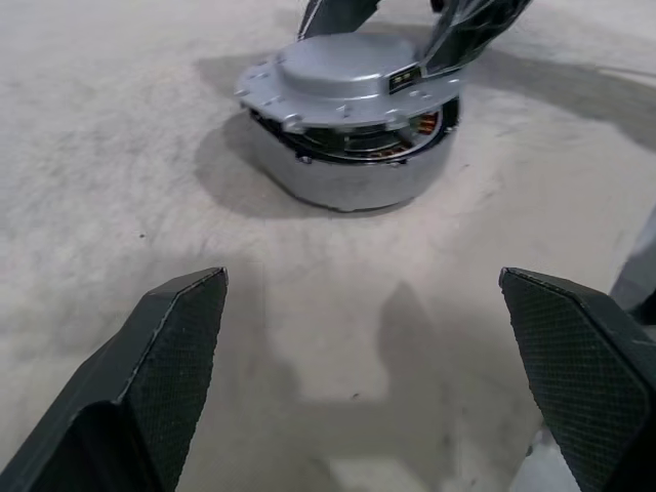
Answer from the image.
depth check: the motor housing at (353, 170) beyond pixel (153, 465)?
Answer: Yes.
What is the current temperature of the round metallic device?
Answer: The temperature of the device cannot be determined from the photo.
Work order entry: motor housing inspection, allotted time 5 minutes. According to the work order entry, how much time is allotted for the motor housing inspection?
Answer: 5 minutes.
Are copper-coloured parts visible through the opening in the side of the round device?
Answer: Yes, copper-coloured parts are visible through the opening.
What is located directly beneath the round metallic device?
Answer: A pale, flat surface.
